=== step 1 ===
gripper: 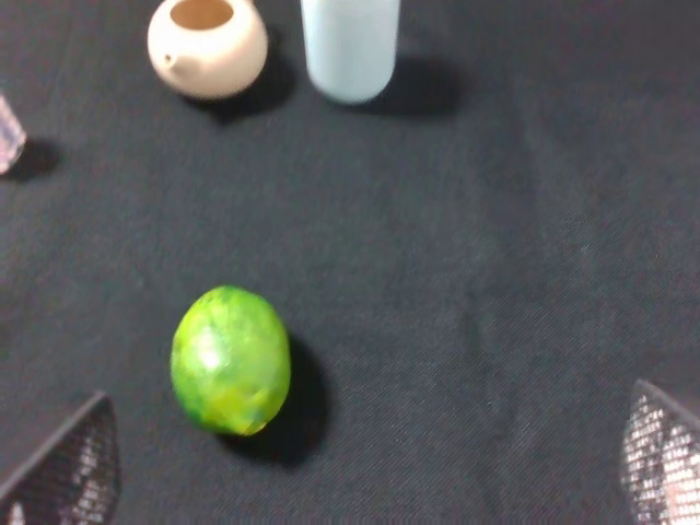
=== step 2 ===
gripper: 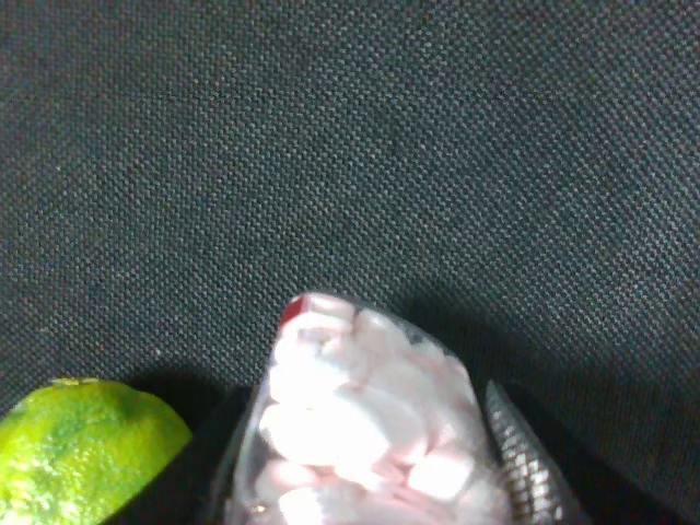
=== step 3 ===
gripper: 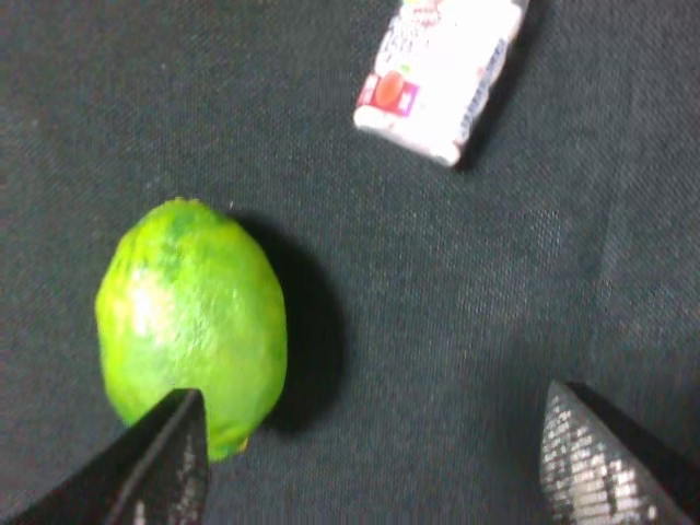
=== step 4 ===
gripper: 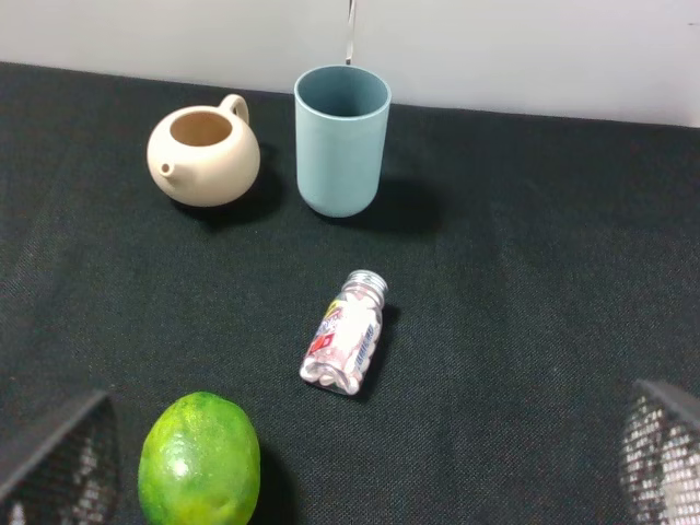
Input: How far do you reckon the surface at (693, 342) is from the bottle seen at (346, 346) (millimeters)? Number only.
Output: 249
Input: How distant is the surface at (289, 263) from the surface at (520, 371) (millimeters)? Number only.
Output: 184
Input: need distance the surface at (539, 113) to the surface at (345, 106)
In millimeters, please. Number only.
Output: 245
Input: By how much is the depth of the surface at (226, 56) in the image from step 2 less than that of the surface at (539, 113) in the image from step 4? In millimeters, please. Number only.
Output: 501
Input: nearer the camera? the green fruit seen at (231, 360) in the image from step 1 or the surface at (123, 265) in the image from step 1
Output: green fruit seen at (231, 360) in the image from step 1
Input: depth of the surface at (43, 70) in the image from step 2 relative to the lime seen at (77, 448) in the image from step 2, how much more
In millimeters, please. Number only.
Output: 22
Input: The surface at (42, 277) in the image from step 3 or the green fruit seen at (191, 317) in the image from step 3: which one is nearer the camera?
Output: green fruit seen at (191, 317) in the image from step 3
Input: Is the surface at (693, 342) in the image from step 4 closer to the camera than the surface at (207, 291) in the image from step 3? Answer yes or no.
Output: no
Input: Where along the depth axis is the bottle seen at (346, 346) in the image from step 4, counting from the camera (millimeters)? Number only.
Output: 411
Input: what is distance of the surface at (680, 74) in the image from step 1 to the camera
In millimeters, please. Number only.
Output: 520
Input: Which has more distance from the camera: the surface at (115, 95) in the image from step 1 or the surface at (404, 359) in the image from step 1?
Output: surface at (115, 95) in the image from step 1
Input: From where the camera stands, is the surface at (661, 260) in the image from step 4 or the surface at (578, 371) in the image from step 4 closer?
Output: surface at (578, 371) in the image from step 4
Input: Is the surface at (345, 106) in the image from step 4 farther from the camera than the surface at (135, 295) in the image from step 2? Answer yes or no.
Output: yes
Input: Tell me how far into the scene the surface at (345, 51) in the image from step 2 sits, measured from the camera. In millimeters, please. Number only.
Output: 166
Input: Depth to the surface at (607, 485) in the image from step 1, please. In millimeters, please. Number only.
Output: 352
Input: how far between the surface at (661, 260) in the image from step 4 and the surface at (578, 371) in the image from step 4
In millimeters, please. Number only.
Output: 137
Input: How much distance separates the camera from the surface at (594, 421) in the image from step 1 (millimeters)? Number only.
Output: 370
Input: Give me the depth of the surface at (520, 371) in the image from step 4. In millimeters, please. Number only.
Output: 442
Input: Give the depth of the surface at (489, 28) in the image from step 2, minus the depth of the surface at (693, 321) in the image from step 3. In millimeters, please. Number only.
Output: -91
